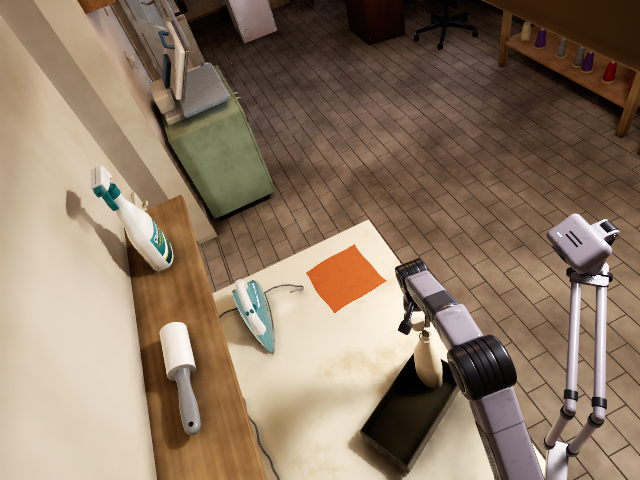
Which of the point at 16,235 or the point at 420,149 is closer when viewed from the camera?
the point at 16,235

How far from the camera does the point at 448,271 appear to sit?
2.512 metres

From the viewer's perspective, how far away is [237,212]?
321.6cm

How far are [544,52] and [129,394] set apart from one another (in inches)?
143.14

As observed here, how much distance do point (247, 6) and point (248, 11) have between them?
51 millimetres

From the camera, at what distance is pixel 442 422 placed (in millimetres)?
1214

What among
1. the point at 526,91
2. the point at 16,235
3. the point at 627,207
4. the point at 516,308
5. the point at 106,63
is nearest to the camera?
the point at 16,235

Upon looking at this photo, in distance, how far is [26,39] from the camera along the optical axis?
2.182 metres

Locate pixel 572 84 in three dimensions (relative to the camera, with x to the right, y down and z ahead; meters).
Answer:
(1.914, -1.179, 3.316)

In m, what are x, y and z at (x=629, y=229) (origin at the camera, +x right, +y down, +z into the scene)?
(1.716, -0.058, 2.427)

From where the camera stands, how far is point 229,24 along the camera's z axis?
18.093ft

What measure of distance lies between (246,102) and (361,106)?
1173 mm

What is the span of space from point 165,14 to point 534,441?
3768 millimetres

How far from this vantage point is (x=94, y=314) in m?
0.777

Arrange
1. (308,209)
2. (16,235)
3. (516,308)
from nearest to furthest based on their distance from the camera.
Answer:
(16,235)
(516,308)
(308,209)

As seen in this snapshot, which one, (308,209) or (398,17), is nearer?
(308,209)

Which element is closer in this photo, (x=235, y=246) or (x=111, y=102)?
(x=111, y=102)

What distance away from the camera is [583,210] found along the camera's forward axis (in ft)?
8.442

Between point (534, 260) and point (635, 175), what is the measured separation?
90.4cm

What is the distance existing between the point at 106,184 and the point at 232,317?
2.784 feet

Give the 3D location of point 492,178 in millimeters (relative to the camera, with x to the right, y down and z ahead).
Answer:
(1139, -406, 2890)

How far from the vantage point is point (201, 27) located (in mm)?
5551

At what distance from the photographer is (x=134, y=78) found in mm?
2689
